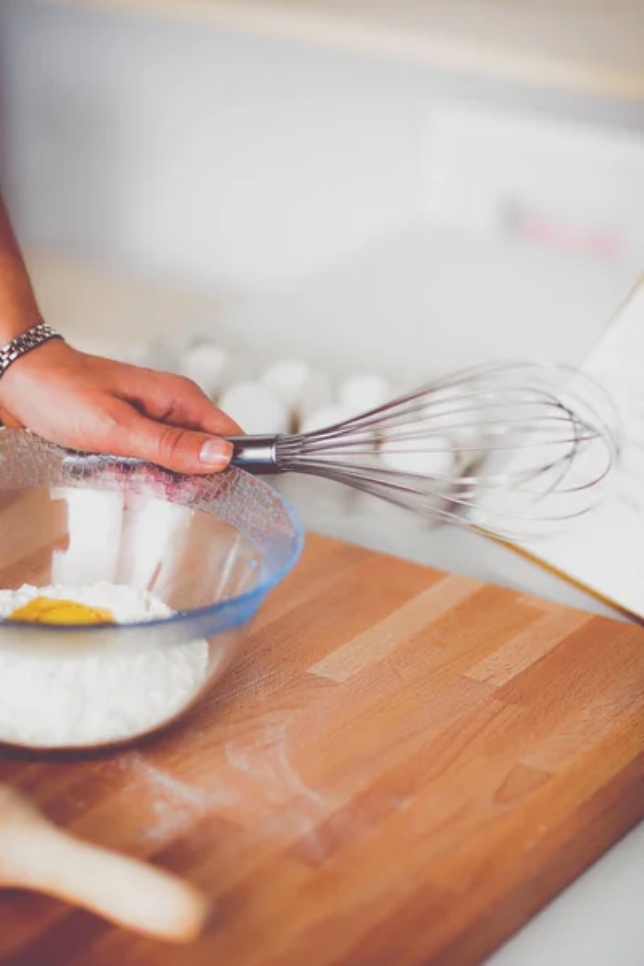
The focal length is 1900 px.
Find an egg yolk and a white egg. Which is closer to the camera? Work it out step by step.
Egg yolk: pixel (60, 612), depth ≈ 85.3 cm
White egg: pixel (255, 408), depth ≈ 110.5 cm
Depths: 85.3 < 110.5
Closer to the camera: egg yolk
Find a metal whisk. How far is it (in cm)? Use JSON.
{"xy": [487, 443], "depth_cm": 111.3}
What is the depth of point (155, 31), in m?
1.34
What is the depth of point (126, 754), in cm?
85.3
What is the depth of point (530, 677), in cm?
92.3
